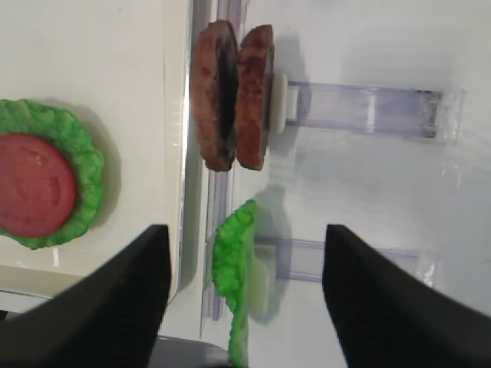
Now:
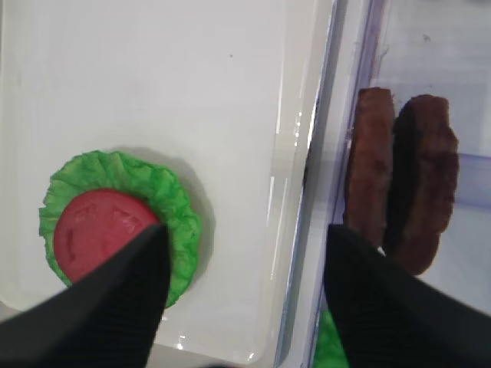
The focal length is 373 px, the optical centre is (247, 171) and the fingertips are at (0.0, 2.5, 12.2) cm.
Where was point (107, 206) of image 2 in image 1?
[16, 147]
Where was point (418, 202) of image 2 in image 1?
[238, 99]
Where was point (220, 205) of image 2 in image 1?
[124, 145]
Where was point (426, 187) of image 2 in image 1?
[241, 85]
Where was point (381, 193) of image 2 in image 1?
[208, 93]
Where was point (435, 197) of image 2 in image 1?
[247, 92]
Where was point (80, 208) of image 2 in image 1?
out of view
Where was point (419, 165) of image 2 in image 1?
[236, 70]
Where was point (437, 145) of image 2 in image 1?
[248, 51]
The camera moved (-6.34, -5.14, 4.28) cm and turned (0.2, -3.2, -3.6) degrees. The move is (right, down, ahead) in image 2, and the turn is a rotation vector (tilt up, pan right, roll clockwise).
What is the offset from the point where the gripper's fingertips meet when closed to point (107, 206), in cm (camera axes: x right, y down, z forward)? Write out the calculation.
Same point in image 1: (16, 147)
Lens distortion: small
Corrected for the turn = (16, 147) rotated by (-0.2, 3.2, 3.6) degrees = (46, 136)
Disparity in y = 136 - 206 = -70 px
Pixels from centre = 136 - 171 = -35 px
Depth = (focal length * move down - pixels from centre * move ahead) / disparity = (373 * (-5.14) - (-35) * 4.28) / (-70) = (-1917.22 - (-149.8)) / (-70) = -1767.42 / (-70) = 25.2 cm
Right of the camera = (x - centre x) * depth / focal length = (107 - 247) * 25.2 / 373 = -9.5 cm
Down from the camera = (y - centre y) * depth / focal length = (206 - 171) * 25.2 / 373 = 2.4 cm
From the fingertips = (right, down, depth) - fingertips = (-9.5, 2.4, 25.2) - (0.0, 2.5, 12.2) = (-9.5, -0.1, 13.0) cm
Between the fingers? no
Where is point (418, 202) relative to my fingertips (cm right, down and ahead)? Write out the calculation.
Same point in image 1: (238, 99)
Lens distortion: small
Corrected for the turn = (238, 99) rotated by (-0.2, 3.2, 3.6) degrees = (263, 101)
Disparity in x = 263 - 418 = -155 px
Pixels from centre = 263 - 247 = 16 px
Depth = (focal length * move right - pixels from centre * move ahead) / disparity = (373 * (-6.34) - 16 * 4.28) / (-155) = (-2364.82 - 68.48) / (-155) = -2433.3 / (-155) = 15.7 cm
Right of the camera = (x - centre x) * depth / focal length = (418 - 247) * 15.7 / 373 = 7.2 cm
Down from the camera = (y - centre y) * depth / focal length = (202 - 171) * 15.7 / 373 = 1.3 cm
From the fingertips = (right, down, depth) - fingertips = (7.2, 1.3, 15.7) - (0.0, 2.5, 12.2) = (7.2, -1.2, 3.5) cm
Between the fingers? no
